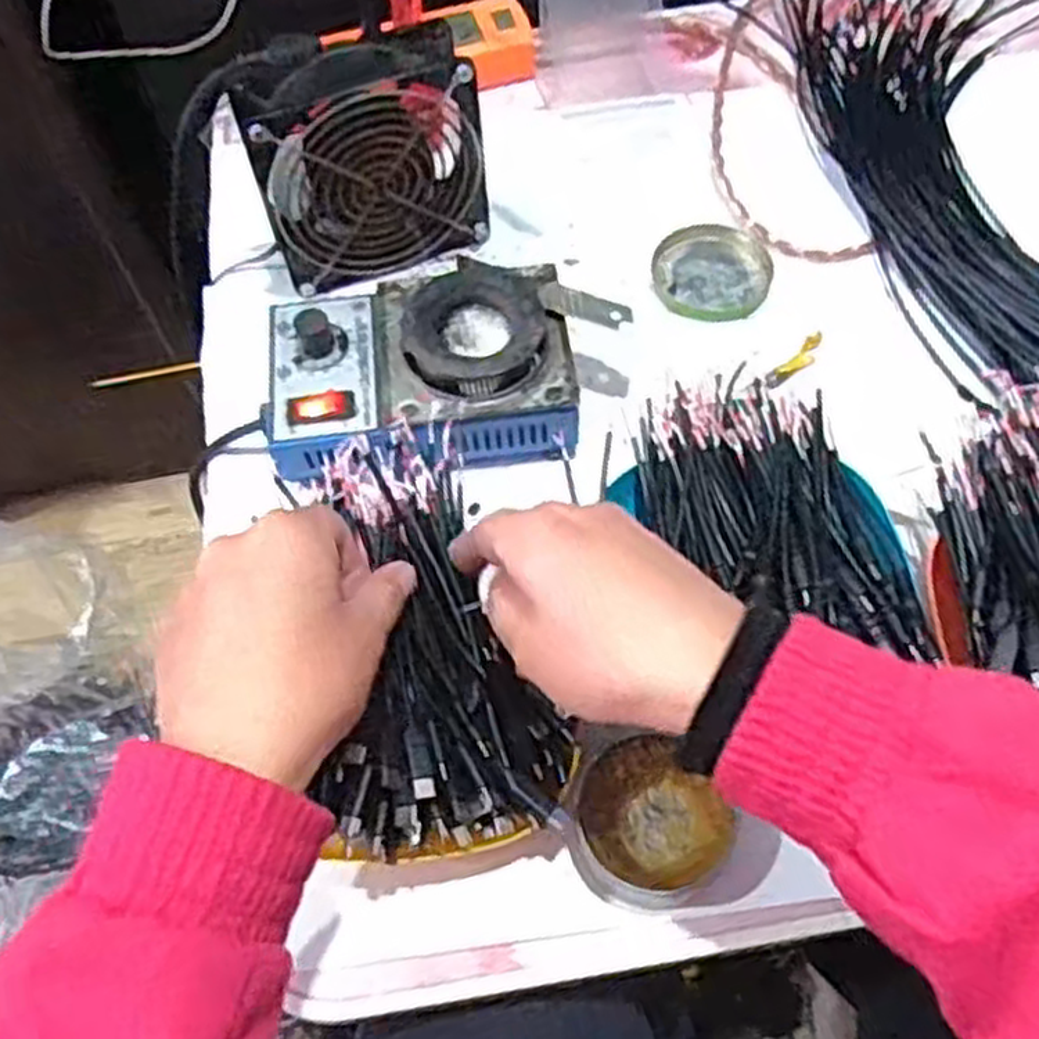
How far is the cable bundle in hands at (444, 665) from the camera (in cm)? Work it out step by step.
Edges: (347, 438), (513, 837)
True span ≈ 18.0 cm
Span in the image = √((513 − 347)² + (837 − 438)²) = 432 px
Focal length ≈ 1020 px
Depth = focal length × true span / span in the image = 1020 × 18.0 / 432 = 42.5 cm
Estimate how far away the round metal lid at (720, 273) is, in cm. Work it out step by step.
Edges: (651, 273), (773, 273)
True span ≈ 6.9 cm
Span in the image = 773 − 651 = 122 px
Depth = focal length × true span / span in the image = 1020 × 6.9 / 122 = 57.7 cm
